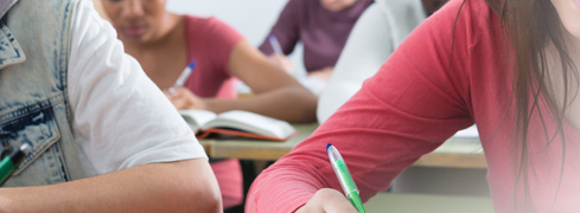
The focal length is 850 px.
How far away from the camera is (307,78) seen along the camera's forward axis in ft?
11.7

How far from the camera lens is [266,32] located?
454 cm

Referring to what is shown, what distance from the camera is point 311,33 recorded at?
4.34m

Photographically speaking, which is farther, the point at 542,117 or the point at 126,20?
the point at 126,20

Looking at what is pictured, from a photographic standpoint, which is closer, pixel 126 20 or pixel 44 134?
pixel 44 134

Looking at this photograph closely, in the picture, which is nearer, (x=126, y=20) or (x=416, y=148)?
(x=416, y=148)

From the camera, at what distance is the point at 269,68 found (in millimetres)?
2331

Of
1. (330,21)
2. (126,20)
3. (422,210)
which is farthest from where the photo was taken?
(330,21)

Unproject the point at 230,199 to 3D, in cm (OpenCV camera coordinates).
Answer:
(-14, 21, 197)

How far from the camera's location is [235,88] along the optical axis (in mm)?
2643

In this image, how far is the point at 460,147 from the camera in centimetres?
168

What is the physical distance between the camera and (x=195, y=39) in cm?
243

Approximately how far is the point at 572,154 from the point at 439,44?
212 mm

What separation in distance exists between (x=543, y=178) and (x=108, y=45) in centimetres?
60

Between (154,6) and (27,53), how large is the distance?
1210 millimetres

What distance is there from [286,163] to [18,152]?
0.41 meters

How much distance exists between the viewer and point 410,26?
89.7 inches

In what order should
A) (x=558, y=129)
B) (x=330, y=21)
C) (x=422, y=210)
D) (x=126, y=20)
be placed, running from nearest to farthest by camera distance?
(x=558, y=129) < (x=422, y=210) < (x=126, y=20) < (x=330, y=21)

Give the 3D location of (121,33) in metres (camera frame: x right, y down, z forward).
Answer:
(-0.48, -0.21, 2.40)

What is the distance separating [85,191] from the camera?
987 mm

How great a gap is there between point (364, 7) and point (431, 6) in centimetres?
189

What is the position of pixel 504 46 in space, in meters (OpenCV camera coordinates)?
(0.27, -0.08, 1.06)

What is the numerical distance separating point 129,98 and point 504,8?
0.49 metres
